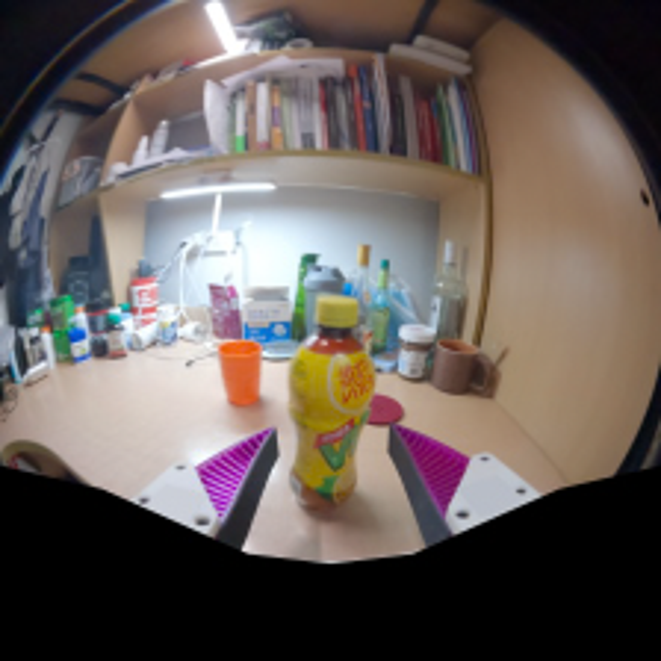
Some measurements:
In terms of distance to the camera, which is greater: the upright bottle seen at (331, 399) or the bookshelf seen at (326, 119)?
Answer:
bookshelf
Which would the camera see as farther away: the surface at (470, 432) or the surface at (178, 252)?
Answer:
surface at (178, 252)
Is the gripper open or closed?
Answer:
The gripper is open, with its two fingers spread apart.
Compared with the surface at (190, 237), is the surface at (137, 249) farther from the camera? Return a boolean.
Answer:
false
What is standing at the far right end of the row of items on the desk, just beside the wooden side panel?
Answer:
A brown mug
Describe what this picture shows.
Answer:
A wide-angle view from a gripper shows its two purple-ridged fingers on either side of a yellow-labelled drink bottle on a cluttered wooden desk, with an orange cup, other bottles and a shelf of books behind it.
